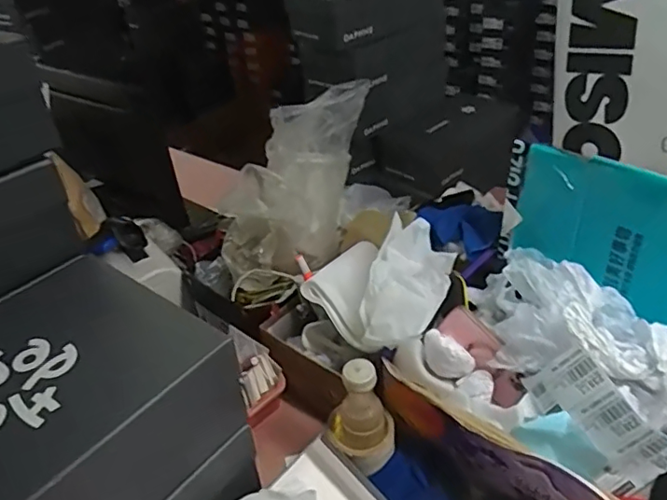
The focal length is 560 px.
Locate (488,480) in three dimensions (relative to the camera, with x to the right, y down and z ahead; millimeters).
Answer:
(194, 289, 702)

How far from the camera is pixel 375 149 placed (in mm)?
1234

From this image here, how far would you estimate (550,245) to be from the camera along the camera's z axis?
32.23 inches

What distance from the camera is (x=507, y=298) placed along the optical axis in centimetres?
74.8

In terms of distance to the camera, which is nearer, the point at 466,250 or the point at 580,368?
the point at 580,368

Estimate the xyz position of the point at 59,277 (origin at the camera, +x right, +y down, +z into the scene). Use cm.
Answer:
(-28.5, 2.8, 57.2)

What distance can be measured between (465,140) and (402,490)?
847mm

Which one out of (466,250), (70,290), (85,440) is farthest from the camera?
(466,250)

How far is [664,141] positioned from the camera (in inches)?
25.83

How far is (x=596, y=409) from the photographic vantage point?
59.7 cm

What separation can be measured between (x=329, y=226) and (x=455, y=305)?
30.5 cm

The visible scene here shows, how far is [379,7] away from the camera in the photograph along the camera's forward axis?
107.6 centimetres

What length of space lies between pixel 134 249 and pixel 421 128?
67.7 centimetres

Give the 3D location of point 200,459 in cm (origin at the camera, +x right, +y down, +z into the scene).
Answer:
(-12.5, 19.7, 52.1)

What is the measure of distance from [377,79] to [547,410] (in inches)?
29.23

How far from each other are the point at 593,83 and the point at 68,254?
64.7 cm

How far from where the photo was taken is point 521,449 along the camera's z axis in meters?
0.618

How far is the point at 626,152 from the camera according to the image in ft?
2.267

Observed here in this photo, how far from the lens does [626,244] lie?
739mm

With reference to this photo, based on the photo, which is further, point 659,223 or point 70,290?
point 659,223

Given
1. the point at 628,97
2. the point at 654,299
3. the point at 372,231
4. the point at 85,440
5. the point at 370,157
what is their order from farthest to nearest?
the point at 370,157 > the point at 372,231 > the point at 654,299 > the point at 628,97 > the point at 85,440

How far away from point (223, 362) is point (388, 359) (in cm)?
29.0

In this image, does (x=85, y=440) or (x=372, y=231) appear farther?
(x=372, y=231)
